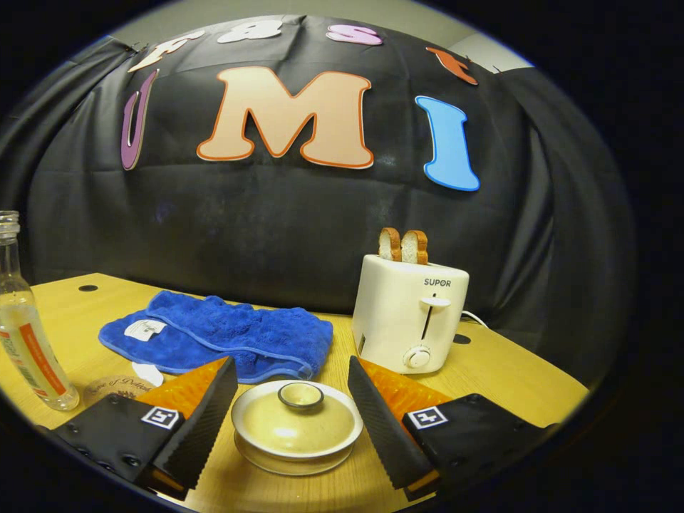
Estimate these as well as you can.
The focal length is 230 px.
Q1. In this image, which is closer: pixel [149, 358] or the teacup lid at pixel [297, 422]?
A1. The teacup lid at pixel [297, 422] is closer to the camera.

Q2. In this image, which is closer: pixel [358, 382] or the toaster at pixel [411, 313]?
A2. Pixel [358, 382] is closer to the camera.

Q3. In this image, which is closer: the blue towel at pixel [226, 338] or pixel [414, 236]?
A3. The blue towel at pixel [226, 338] is closer to the camera.

Q4. In this image, which is closer: pixel [231, 171] or pixel [387, 380]?
A4. Pixel [387, 380] is closer to the camera.

Q5. In this image, which is closer: pixel [258, 274] or pixel [186, 395]?
A5. Pixel [186, 395] is closer to the camera.

Q6. what is distance between the blue towel at pixel [226, 338] and the toaster at pixel [411, 313]
[centimetres] Roughly is fine.
A6. ~25 centimeters

Q7. how far is the teacup lid at pixel [297, 422] from pixel [149, 358] in real life
[centimetres] Roughly is fine.
A7. roughly 23 centimeters

Q8. Distance, pixel [258, 274] to pixel [231, 171]? [centimetres] Roughly is fine.
A8. Best guess: 27 centimeters.

